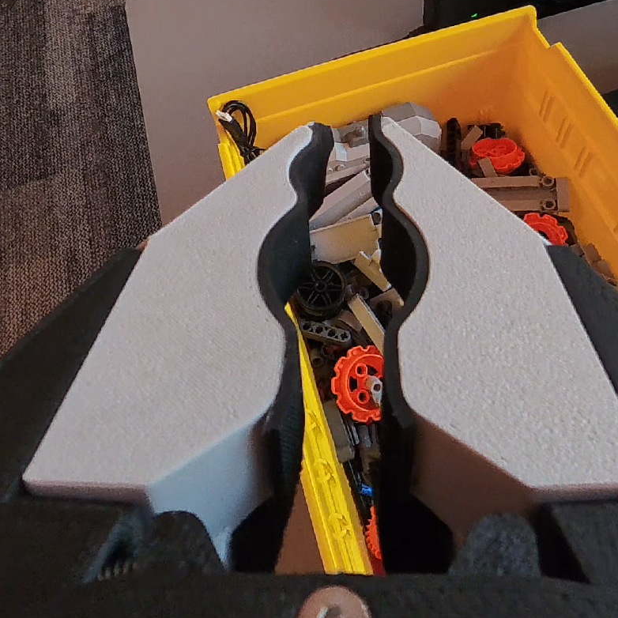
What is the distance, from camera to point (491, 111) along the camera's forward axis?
0.432 m

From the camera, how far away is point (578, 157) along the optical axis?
0.362m

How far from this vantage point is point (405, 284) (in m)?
0.103

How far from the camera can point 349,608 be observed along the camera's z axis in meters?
0.058

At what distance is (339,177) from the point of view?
0.393 metres

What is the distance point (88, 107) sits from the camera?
144.4 centimetres

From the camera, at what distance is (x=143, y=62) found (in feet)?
1.705
